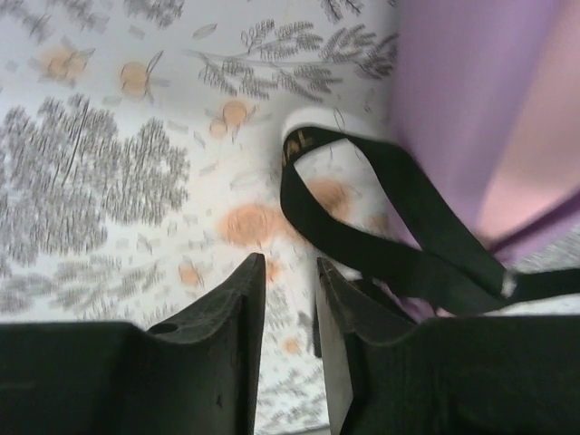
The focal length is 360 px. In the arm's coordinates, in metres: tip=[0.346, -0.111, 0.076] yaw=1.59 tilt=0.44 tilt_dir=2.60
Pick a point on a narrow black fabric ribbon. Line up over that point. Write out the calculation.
Narrow black fabric ribbon: at (454, 274)
Spot straight below the gripper: (263, 197)
Gap right in the image ≈ 0.098 m
Gap up in the image ≈ -0.036 m
Image right, in the arm's axes = (cos(yaw), sin(yaw)) = (cos(1.59), sin(1.59)) = (-0.019, 1.000)
Image up, in the arm's axes = (-sin(yaw), cos(yaw)) = (-1.000, -0.019)
Move = gap right × image right + gap up × image up = 0.098 × (-0.019, 1.000) + (-0.036) × (-1.000, -0.019) = (0.034, 0.099) m
Target = tip + move = (0.346, -0.111) + (0.034, 0.099) = (0.380, -0.012) m
Length of the move = √(0.034² + 0.099²) = 0.105 m
Lined up to begin with (within 0.02 m)? 0.105 ≥ 0.02, so no
